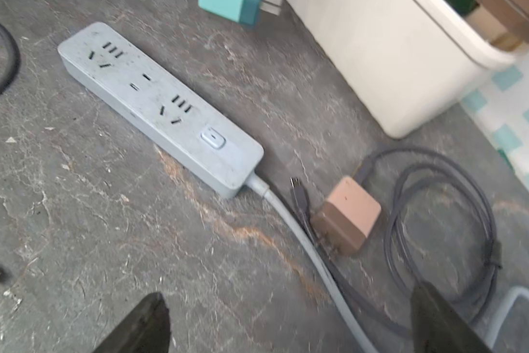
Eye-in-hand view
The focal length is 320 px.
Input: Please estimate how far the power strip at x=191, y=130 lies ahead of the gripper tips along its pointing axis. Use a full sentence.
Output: For the fingertips to be even with the power strip at x=191, y=130, the arm must advance 16.0 cm.
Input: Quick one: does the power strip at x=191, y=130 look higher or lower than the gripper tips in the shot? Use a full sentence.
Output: In the shot, the power strip at x=191, y=130 appears higher than the gripper tips.
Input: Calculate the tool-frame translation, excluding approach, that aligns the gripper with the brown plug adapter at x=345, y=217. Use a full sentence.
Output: The sideways and vertical offset from the gripper's axis to the brown plug adapter at x=345, y=217 is 4.8 cm to the right and 8.1 cm down.
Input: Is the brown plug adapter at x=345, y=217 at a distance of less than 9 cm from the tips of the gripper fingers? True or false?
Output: False.
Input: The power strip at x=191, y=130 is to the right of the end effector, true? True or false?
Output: False.
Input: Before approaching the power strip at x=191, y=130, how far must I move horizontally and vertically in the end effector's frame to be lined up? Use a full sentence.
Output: In the gripper frame, pointing the fingers straight at the power strip at x=191, y=130 calls for a shift of 7.2 cm to the left and 2.2 cm down.
